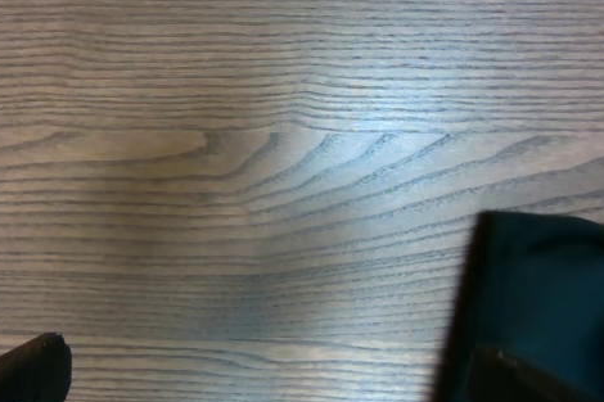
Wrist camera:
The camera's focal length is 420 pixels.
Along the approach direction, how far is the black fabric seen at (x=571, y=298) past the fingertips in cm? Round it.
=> About 11 cm.
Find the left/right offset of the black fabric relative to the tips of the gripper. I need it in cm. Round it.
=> Should be 17 cm to the right.
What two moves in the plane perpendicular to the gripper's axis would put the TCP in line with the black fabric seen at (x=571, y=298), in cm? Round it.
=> It's 17 cm to the right and 7 cm down in the gripper's frame.
